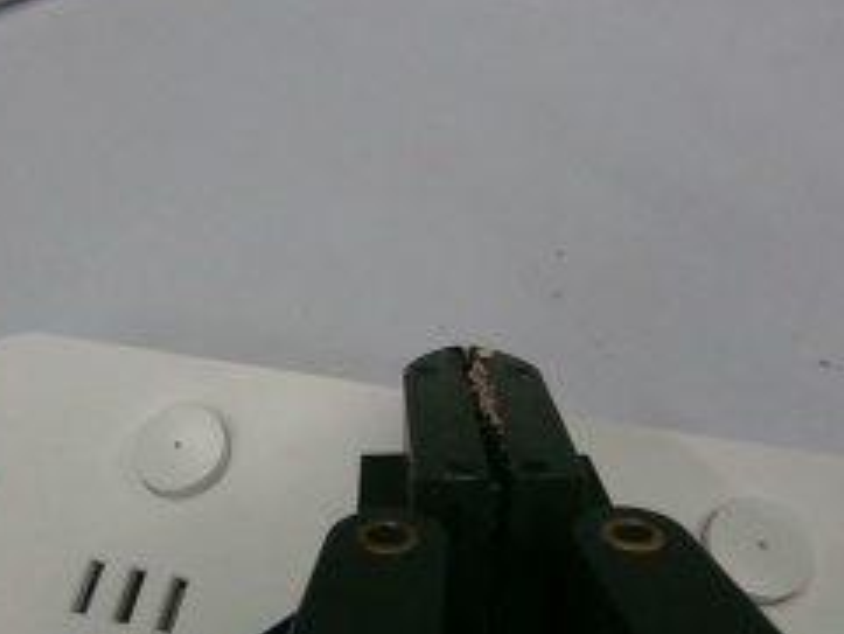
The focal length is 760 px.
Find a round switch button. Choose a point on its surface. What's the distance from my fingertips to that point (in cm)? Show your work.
Where the fingertips would meet: at (472, 426), depth ≈ 11.2 cm
Round switch button: at (183, 446), depth ≈ 11.4 cm
Forward = object depth - fingertip depth = 11.4 - 11.2 = 0.2 cm
Right of the fingertips ≈ -4.3 cm
Down from the fingertips ≈ 0.3 cm
Total distance = sqrt(forward^2 + right^2 + down^2) = sqrt(0.2^2 + (-4.3)^2 + 0.3^2) = 4.3 cm
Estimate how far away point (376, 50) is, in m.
0.206
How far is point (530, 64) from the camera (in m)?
0.200
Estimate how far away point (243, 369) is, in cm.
12.2
